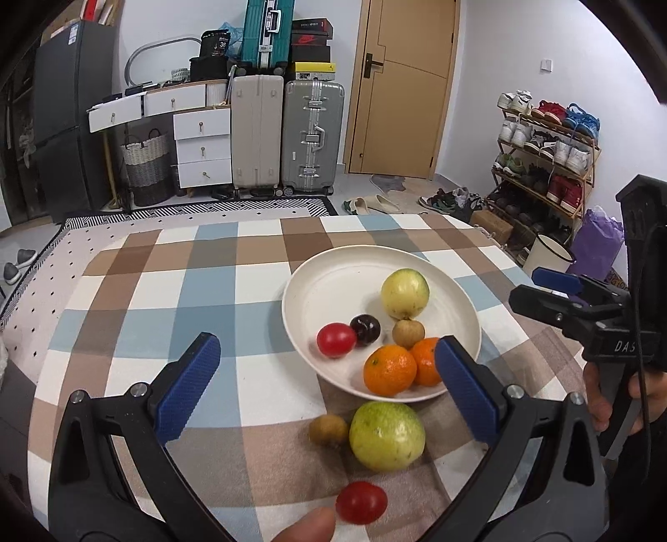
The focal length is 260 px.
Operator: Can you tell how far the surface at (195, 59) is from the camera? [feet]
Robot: 3.9 feet
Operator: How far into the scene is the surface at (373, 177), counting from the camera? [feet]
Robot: 8.1 feet
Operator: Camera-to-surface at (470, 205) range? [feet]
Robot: 6.1 feet
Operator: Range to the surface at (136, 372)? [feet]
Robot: 0.6 feet
